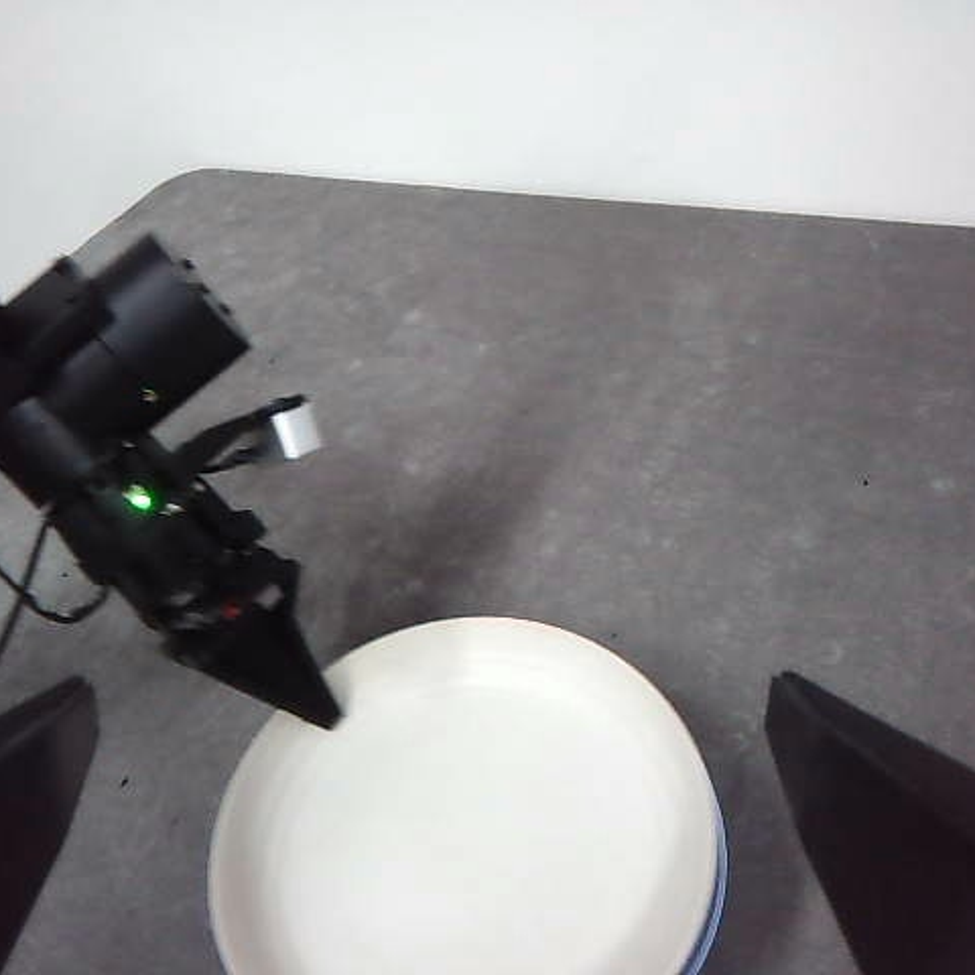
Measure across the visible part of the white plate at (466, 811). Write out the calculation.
Actual size ≈ 21.0 cm
Opposite edges: (224, 796), (716, 796)
Size in the image = 716 - 224 = 492 px
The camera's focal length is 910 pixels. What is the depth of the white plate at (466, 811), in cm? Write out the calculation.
Depth = focal length · actual size / size in the image = 910 · 21.0 / 492 = 38.8 cm
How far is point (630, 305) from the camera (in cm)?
70.5
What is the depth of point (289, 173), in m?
0.98
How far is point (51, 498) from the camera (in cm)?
35.8
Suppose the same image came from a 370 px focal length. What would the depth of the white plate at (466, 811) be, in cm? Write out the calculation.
Depth = focal length · actual size / size in the image = 370 · 21.0 / 492 = 15.8 cm
